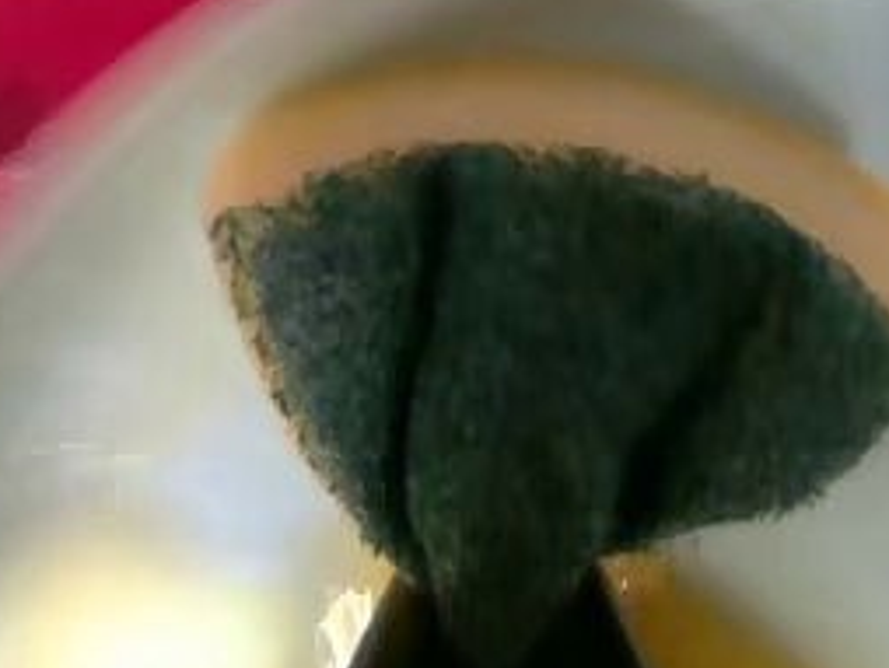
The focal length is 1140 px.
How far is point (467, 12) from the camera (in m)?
0.097
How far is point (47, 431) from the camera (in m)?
0.101
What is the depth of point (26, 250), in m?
0.100
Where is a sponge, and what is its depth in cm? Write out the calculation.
Pixel: (589, 295)
Opposite edges: (300, 441), (823, 143)
Apparent span = sqrt((823 - 300)^2 + (441 - 143)^2) = 602 px
Actual span ≈ 5.1 cm
Distance from the camera = focal length * actual span / apparent span = 1140 * 5.1 / 602 = 9.7 cm
